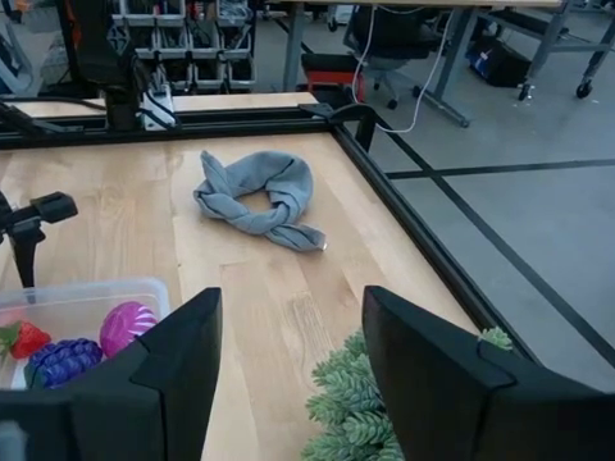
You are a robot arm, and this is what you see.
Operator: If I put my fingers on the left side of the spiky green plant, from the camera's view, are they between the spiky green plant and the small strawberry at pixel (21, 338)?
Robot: Yes
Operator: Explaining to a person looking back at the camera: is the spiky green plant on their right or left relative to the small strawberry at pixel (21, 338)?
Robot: Left
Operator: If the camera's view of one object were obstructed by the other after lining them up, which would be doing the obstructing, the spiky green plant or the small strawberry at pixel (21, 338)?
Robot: The spiky green plant
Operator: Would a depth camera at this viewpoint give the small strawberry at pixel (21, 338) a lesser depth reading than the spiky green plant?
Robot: No
